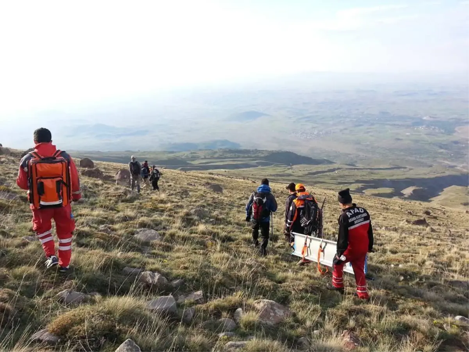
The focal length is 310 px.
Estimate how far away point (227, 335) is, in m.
4.52
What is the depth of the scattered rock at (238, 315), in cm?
514.8
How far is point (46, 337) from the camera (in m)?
3.62
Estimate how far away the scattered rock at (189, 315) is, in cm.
488.7
